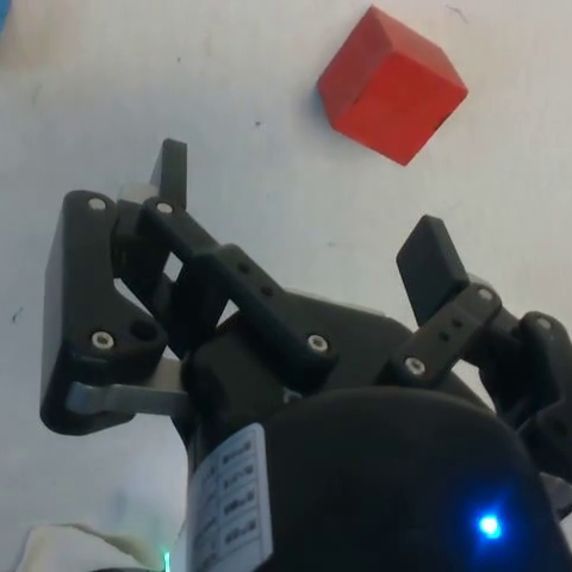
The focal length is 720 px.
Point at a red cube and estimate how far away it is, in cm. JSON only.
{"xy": [390, 88], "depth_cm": 35.2}
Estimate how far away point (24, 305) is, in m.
0.509
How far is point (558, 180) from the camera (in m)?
0.457
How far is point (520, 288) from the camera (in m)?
0.516
